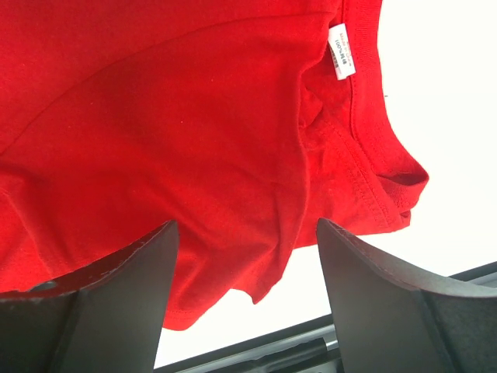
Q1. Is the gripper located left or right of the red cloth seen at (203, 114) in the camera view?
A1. right

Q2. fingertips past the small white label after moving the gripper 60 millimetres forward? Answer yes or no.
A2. no

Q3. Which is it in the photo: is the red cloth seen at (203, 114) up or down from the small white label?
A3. down

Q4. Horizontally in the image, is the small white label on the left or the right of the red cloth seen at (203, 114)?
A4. right

